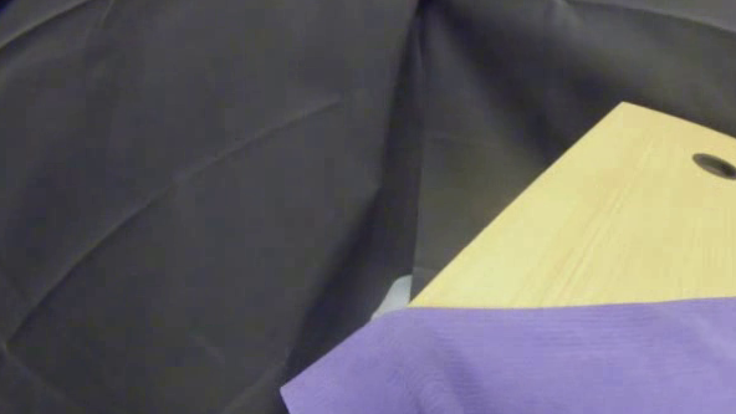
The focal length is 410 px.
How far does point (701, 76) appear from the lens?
0.408 m

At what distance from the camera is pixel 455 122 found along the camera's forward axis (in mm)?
806

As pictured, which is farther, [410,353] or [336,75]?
[336,75]

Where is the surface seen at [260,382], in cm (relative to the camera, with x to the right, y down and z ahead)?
(-23.2, 37.4, 70.3)

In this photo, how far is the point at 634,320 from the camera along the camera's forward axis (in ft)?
0.532

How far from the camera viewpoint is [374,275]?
0.902m

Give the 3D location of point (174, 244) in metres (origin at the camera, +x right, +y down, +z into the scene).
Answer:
(-0.292, 0.043, 0.549)

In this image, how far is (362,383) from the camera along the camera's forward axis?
159 millimetres

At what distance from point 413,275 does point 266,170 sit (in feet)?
1.900

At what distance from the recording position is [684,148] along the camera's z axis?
371 mm

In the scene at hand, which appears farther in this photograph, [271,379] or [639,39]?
[271,379]

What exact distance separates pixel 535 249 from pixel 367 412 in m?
0.160

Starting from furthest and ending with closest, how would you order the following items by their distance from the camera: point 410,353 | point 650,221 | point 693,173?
point 693,173
point 650,221
point 410,353

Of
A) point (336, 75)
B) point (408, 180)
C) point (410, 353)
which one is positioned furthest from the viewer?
point (408, 180)

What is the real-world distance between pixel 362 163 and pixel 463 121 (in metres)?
0.225

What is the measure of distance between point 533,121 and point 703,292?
0.563m

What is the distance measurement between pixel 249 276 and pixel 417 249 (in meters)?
0.499

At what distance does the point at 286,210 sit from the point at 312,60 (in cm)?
29.3

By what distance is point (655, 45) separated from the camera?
44.6 cm

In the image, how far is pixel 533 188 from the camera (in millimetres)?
305

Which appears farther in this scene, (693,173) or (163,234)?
(163,234)

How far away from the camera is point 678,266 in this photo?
0.203m

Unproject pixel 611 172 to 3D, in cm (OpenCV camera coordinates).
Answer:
(22.0, -5.0, 32.3)
